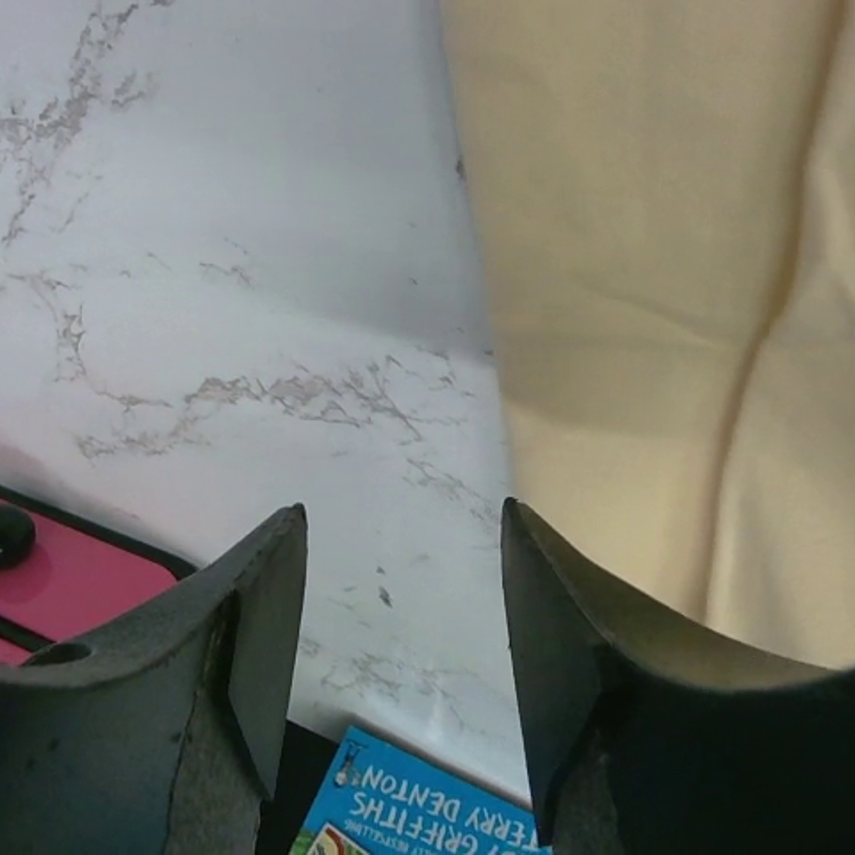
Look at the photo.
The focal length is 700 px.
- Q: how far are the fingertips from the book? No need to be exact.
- I'd put it at 239 millimetres.
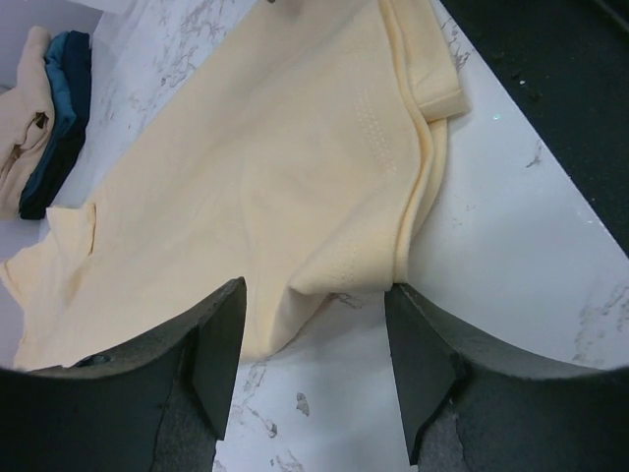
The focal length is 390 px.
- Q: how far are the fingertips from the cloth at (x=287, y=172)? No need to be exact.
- I'd put it at 76 millimetres.
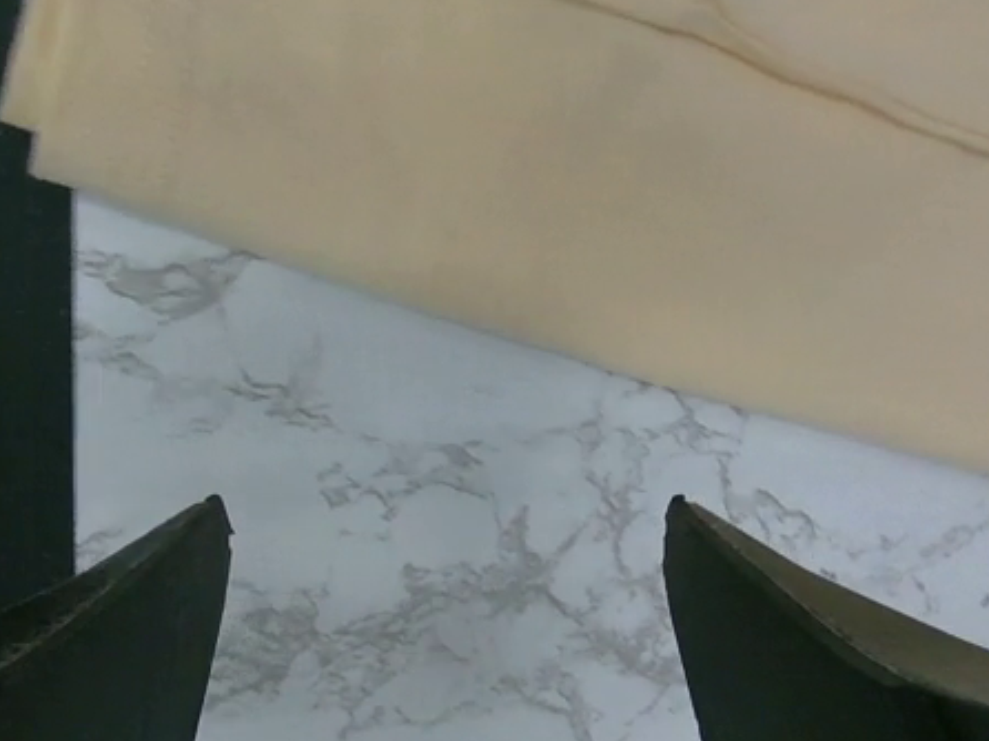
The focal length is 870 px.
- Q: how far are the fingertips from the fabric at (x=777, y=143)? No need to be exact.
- I'd put it at 141 millimetres.
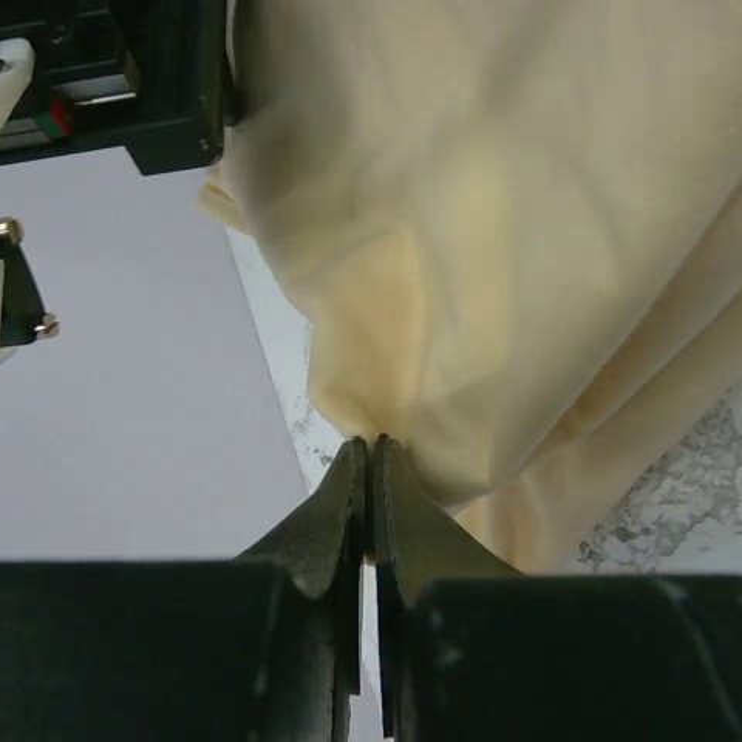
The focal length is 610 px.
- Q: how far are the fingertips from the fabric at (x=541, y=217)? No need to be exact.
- I'd put it at 67 millimetres.
